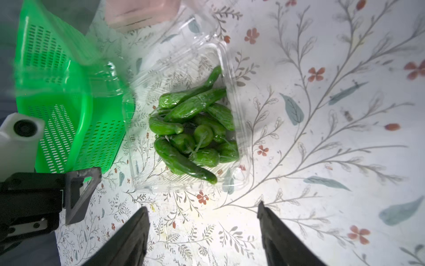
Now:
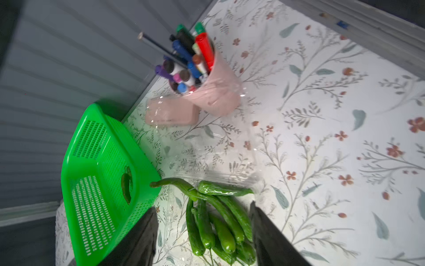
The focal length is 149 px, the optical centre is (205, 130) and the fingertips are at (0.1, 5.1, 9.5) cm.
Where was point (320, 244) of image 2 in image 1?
[343, 168]
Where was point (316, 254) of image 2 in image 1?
[332, 181]
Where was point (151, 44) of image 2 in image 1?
out of view
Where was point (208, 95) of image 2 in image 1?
out of view
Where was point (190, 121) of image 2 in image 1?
[163, 6]
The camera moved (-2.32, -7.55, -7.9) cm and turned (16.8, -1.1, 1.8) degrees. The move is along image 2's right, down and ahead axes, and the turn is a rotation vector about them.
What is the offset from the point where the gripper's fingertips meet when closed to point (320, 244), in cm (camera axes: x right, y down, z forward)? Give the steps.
Match in image 1: (343, 168)
Lens distortion: small
With the camera's turn undone = (343, 168) rotated by (-16.8, 1.1, -1.8) degrees = (369, 216)
Disparity in x = 369 - 320 = 49 px
Pixels from centre = 369 - 205 = 164 px
Depth = (focal length × move right - pixels from centre × move ahead) / disparity = (149 × (-2.32) - 164 × (-7.9)) / 49 = (-345.68 - (-1295.6)) / 49 = 949.92 / 49 = 19.4 cm
Right of the camera ≈ 15.0 cm
Down from the camera ≈ 13.8 cm
Offset = (right, down, depth) - fingertips = (15.0, 13.8, 19.4) - (0.1, 5.1, 9.5) = (14.9, 8.7, 9.9) cm
Is that point where the fingertips would close? no
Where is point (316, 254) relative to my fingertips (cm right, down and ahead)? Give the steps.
Match in image 1: (332, 181)
Lens distortion: small
With the camera's turn undone = (332, 181) rotated by (-16.8, 1.1, -1.8) degrees = (361, 233)
Disparity in x = 361 - 316 = 45 px
Pixels from centre = 361 - 205 = 156 px
Depth = (focal length × move right - pixels from centre × move ahead) / disparity = (149 × (-2.32) - 156 × (-7.9)) / 45 = (-345.68 - (-1232.4)) / 45 = 886.72 / 45 = 19.7 cm
Right of the camera ≈ 14.7 cm
Down from the camera ≈ 15.3 cm
Offset = (right, down, depth) - fingertips = (14.7, 15.3, 19.7) - (0.1, 5.1, 9.5) = (14.6, 10.2, 10.2) cm
Is that point where the fingertips would close? no
